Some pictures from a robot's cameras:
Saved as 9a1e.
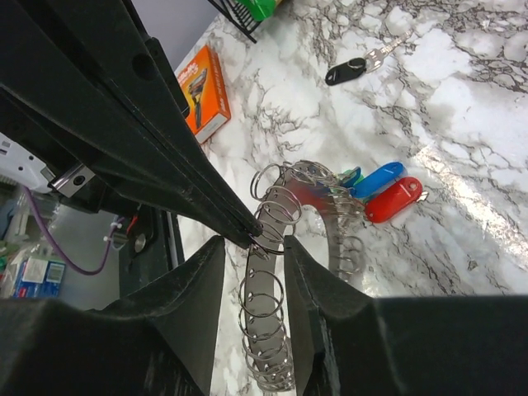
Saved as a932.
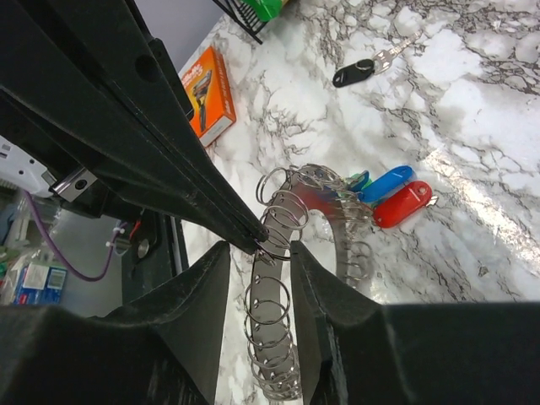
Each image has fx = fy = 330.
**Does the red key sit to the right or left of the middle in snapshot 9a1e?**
right

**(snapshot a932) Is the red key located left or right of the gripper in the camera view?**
right

